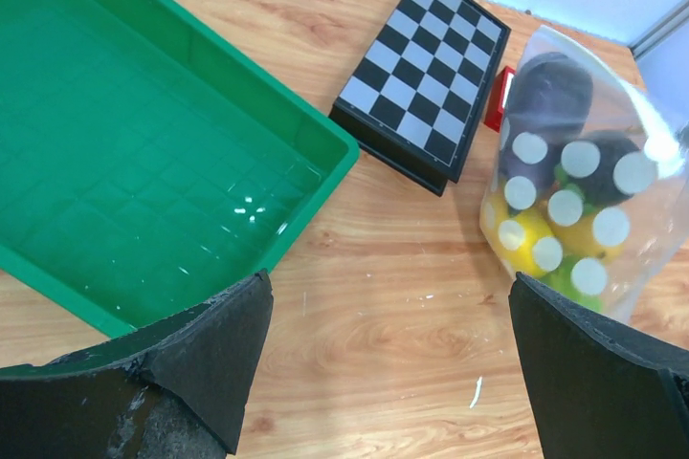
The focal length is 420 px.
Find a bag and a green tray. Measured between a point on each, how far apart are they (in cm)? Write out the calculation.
Bag: at (602, 191), depth ≈ 30.3 cm
Green tray: at (165, 166), depth ≈ 36.6 cm
Difference in the image plane ≈ 35.8 cm
Depth difference = 36.6 − 30.3 = 6.3 cm
Distance = √(difference in the image plane² + depth difference²) = √(35.8² + 6.3²) = 36.4 cm
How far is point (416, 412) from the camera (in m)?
0.38
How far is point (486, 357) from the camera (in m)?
0.44
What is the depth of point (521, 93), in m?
0.34
